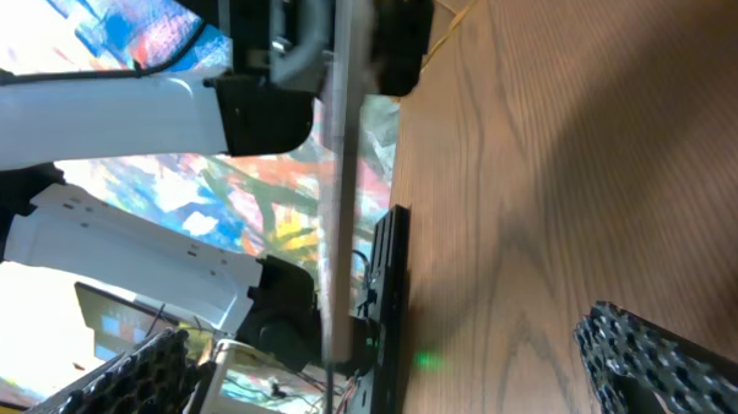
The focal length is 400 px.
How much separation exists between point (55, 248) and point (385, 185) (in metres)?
0.803

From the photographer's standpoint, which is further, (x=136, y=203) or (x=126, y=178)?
(x=136, y=203)

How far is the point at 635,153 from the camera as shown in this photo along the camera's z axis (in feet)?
0.869

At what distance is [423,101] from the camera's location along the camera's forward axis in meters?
0.691

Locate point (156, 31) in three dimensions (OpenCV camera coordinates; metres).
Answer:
(-0.444, -0.367, 0.819)

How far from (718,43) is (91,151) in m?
0.423

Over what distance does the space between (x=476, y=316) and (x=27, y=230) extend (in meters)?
0.363

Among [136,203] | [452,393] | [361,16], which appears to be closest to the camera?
[361,16]

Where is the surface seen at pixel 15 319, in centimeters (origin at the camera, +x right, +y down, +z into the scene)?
(-216.2, 68.6, 241.8)

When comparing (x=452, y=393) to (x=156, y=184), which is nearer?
(x=452, y=393)

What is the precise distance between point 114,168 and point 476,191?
1.177 m

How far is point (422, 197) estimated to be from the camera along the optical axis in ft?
1.759

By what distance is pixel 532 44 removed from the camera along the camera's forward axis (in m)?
0.441

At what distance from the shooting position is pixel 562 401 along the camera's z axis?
9.46 inches

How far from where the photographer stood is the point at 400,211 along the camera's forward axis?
554 millimetres

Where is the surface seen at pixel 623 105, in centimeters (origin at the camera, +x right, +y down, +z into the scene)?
(18.8, -7.5, 29.0)

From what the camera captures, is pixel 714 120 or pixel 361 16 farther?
pixel 714 120

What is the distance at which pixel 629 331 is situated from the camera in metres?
0.078

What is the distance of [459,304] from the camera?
0.370m

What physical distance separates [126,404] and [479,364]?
0.284 metres

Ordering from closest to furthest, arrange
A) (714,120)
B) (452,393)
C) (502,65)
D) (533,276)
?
(714,120)
(533,276)
(452,393)
(502,65)

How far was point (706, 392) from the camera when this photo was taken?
0.060 m

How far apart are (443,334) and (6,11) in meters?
1.098
